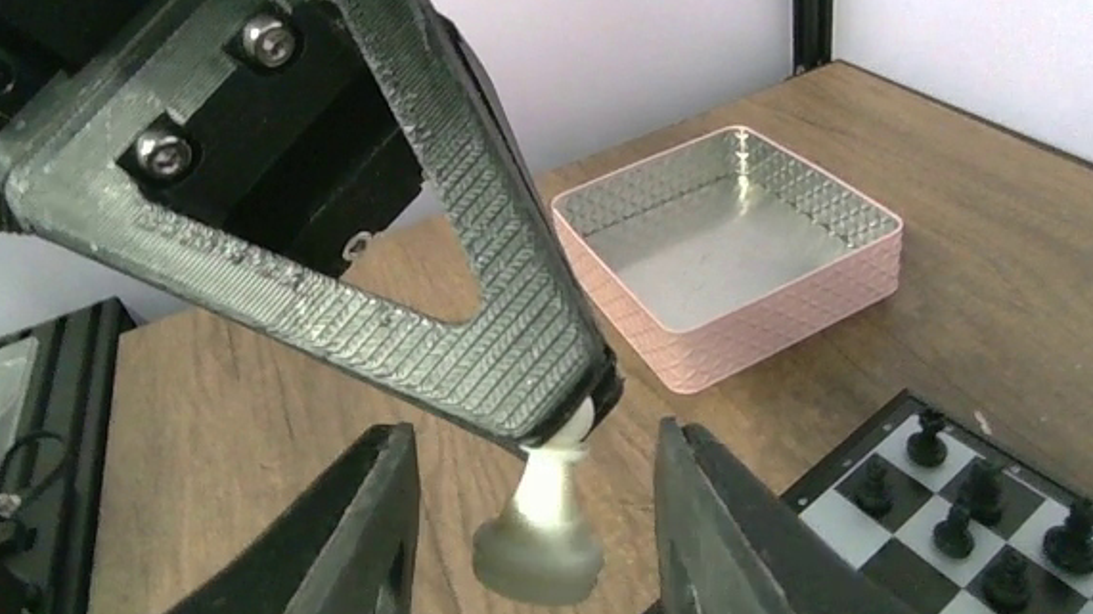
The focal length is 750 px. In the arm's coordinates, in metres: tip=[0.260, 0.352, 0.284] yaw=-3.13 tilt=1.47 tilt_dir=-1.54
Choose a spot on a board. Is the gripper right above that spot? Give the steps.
Board: at (891, 548)
Where the gripper would land: (535, 468)
Gap right in the picture ≈ 0.117 m
Gap up in the picture ≈ 0.139 m, ignoring height (the point only appears below the landing spot because of the viewpoint)
Picture right, in the arm's axes = (cos(yaw), sin(yaw)) = (cos(-3.13), sin(-3.13)) = (-1.000, -0.012)
Picture up, in the arm's axes = (-sin(yaw), cos(yaw)) = (0.012, -1.000)
Move = gap right × picture right + gap up × picture up = 0.117 × (-1.000, -0.012) + 0.139 × (0.012, -1.000) = (-0.115, -0.140) m
New position = tip + move = (0.260, 0.352) + (-0.115, -0.140) = (0.145, 0.212) m
Distance to move = √((-0.115)² + (-0.140)²) = 0.181 m
Lined up (within 0.02 m)? 0.181 ≥ 0.02, so no
